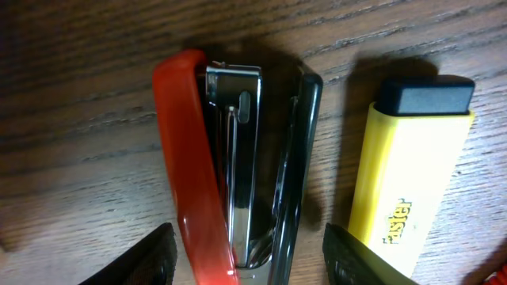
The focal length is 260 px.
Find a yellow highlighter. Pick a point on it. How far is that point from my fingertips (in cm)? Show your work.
Where the fingertips would meet: pixel (250, 235), depth ≈ 9.5 cm
Yellow highlighter: pixel (420, 115), depth ≈ 6.8 cm
Forward = object depth − fingertip depth = 6.8 − 9.5 = -2.7 cm
Right of the fingertips ≈ 4.5 cm
Down from the fingertips ≈ -4.2 cm
Total distance = √(forward² + right² + down²) = √((-2.7)² + 4.5² + (-4.2)²) = 6.7 cm
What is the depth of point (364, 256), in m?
0.068
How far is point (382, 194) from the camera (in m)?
0.078
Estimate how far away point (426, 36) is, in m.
0.071
